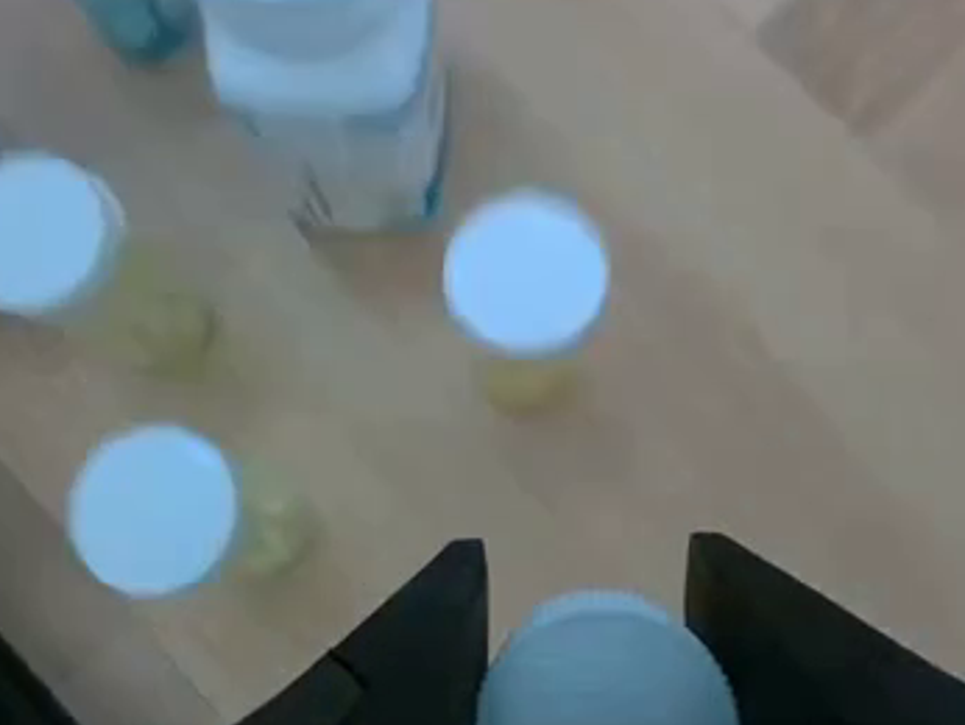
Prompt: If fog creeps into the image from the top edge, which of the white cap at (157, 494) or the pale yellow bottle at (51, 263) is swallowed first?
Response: the pale yellow bottle

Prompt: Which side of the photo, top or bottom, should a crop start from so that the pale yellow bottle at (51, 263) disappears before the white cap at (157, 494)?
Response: top

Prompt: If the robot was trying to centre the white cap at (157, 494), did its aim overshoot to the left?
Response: no

